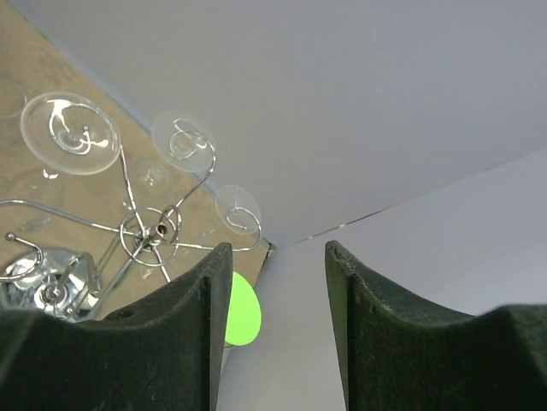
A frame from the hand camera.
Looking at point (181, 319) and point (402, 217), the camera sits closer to point (181, 319).
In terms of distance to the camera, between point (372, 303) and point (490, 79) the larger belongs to point (490, 79).
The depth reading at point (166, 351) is 6.4 centimetres.
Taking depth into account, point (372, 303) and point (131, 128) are 73.3 centimetres apart.
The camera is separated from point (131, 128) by 70.3 centimetres.
